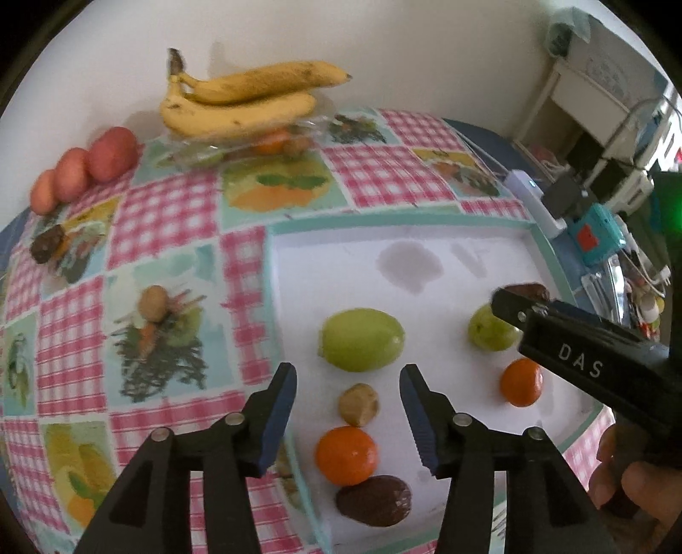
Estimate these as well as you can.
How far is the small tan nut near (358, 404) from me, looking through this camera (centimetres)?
14.3

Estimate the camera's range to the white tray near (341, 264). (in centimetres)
20.2

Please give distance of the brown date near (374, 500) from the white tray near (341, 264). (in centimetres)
16.5

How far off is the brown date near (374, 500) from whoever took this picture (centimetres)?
11.4

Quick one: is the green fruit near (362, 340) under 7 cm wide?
Yep

